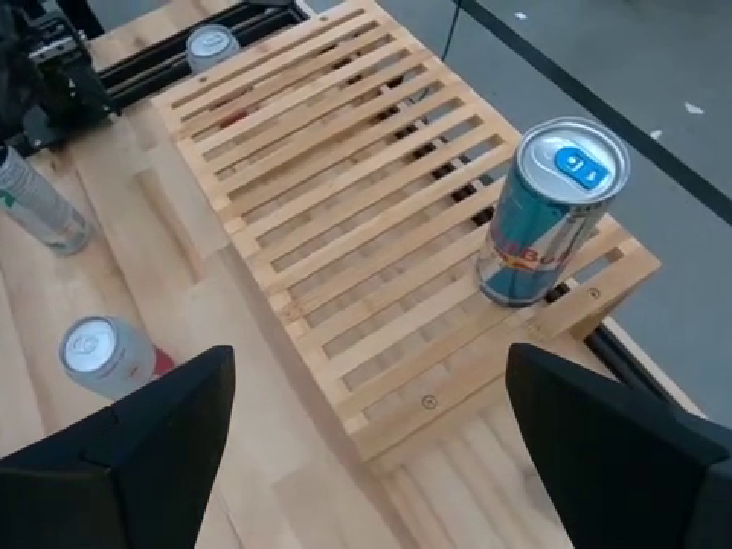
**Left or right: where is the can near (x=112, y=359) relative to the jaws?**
left

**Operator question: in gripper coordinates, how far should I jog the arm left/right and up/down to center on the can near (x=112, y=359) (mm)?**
left by 197 millimetres and down by 158 millimetres

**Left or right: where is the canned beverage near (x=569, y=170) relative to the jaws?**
right

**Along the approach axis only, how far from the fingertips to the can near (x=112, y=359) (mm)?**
275 millimetres

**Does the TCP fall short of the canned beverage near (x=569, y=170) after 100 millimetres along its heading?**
yes

